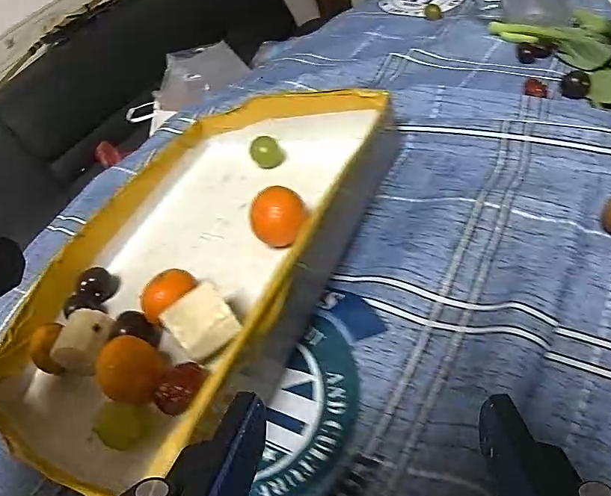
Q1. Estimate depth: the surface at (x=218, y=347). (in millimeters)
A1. 221 millimeters.

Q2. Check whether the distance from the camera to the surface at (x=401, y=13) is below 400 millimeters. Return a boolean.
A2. False

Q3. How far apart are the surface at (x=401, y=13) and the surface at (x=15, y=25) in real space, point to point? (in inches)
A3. 42.1 inches.

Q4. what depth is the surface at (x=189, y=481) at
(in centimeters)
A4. 7.8 centimeters.

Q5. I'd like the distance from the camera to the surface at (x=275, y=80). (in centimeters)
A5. 46.7 centimeters.

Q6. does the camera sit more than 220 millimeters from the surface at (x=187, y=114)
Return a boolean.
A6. True

